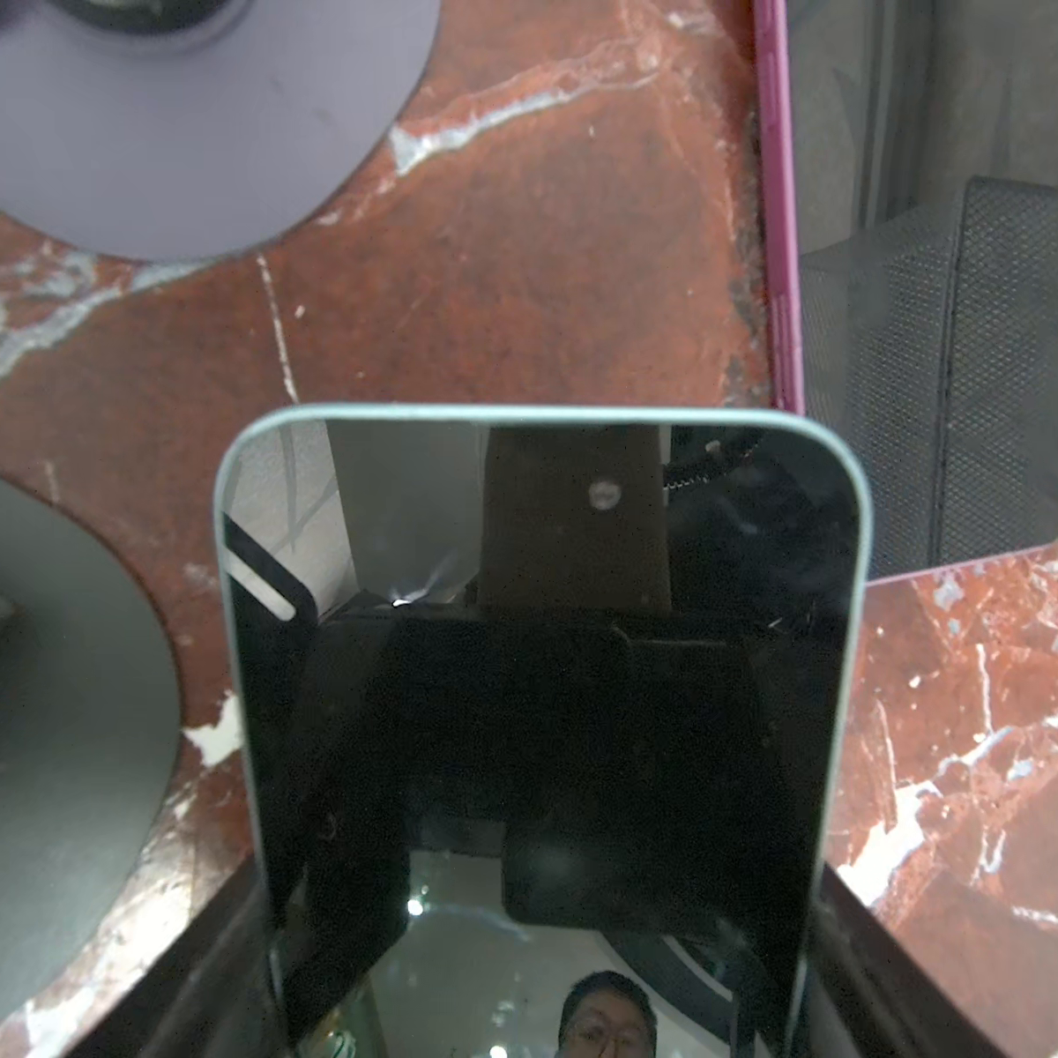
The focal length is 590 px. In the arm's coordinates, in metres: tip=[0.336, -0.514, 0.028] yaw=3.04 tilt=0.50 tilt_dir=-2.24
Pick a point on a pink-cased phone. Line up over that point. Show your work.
Pink-cased phone: at (922, 230)
Going straight down, the gripper lands at: (518, 818)
Offset right in the image ≈ 0.077 m
Offset up in the image ≈ 0.102 m
Image right, in the arm's axes = (cos(yaw), sin(yaw)) = (cos(3.04), sin(3.04)) = (-0.995, 0.101)
Image up, in the arm's axes = (-sin(yaw), cos(yaw)) = (-0.101, -0.995)
Move = offset right × image right + offset up × image up = 0.077 × (-0.995, 0.101) + 0.102 × (-0.101, -0.995) = (-0.087, -0.094) m
Target = tip + move = (0.336, -0.514) + (-0.087, -0.094) = (0.249, -0.608) m
Length of the move = √((-0.087)² + (-0.094)²) = 0.128 m
Lined up to begin with (within 0.02 m)? 0.128 ≥ 0.02, so no
